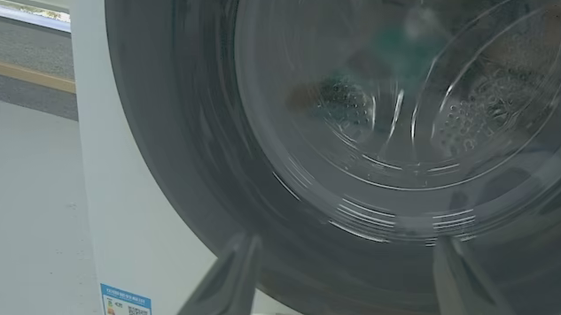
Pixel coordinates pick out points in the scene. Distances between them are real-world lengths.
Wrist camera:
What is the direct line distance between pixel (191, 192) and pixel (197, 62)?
approximately 4.5 inches
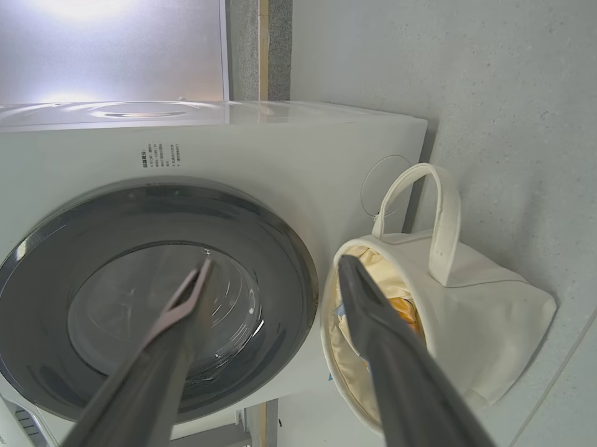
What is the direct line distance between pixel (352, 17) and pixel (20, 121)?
approximately 28.5 inches
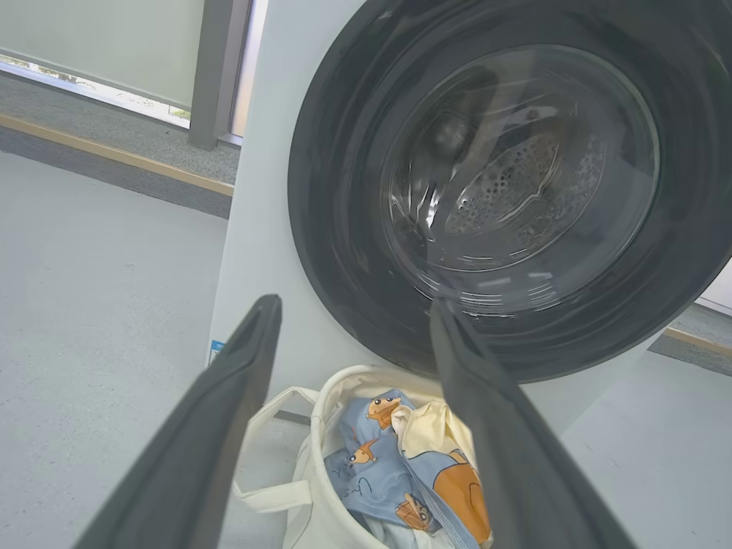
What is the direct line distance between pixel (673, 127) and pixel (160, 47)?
approximately 49.4 inches
